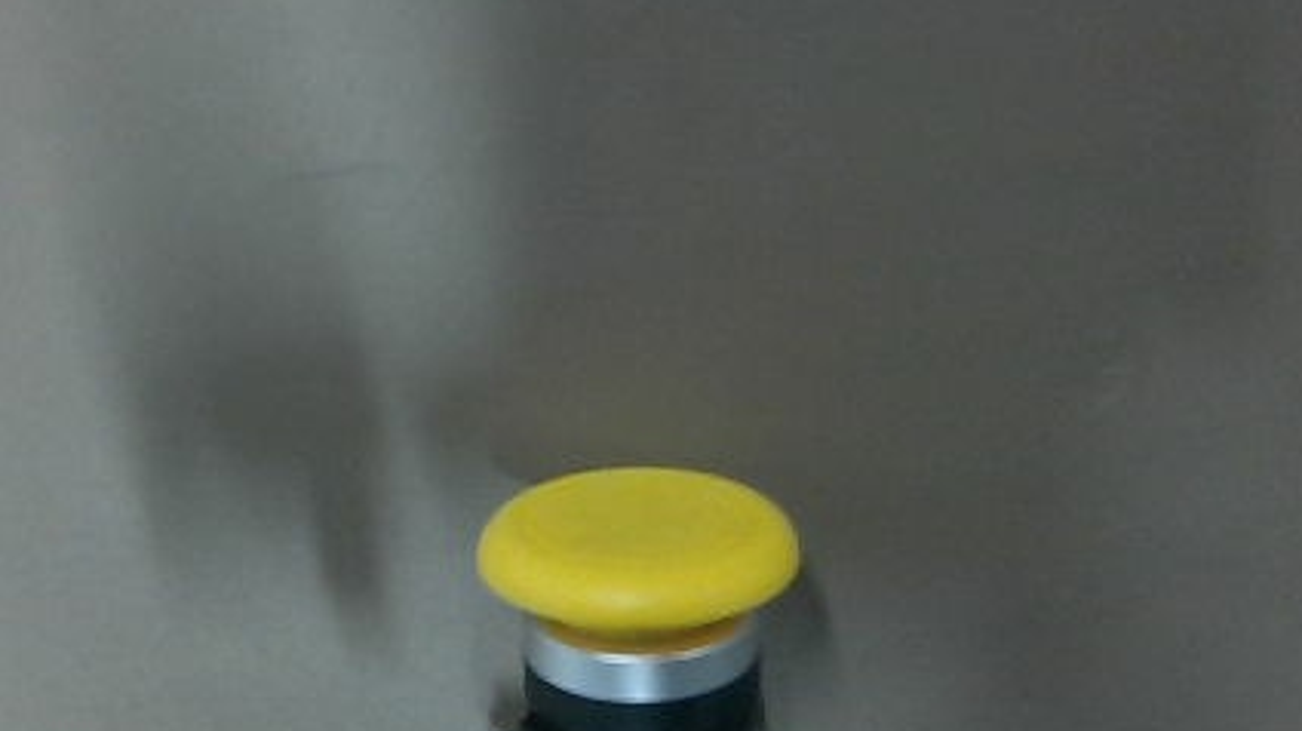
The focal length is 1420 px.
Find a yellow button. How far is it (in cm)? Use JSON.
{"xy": [618, 551], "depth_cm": 16.1}
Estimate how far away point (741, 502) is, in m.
0.173
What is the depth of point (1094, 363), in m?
0.187
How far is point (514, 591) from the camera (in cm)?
16.3
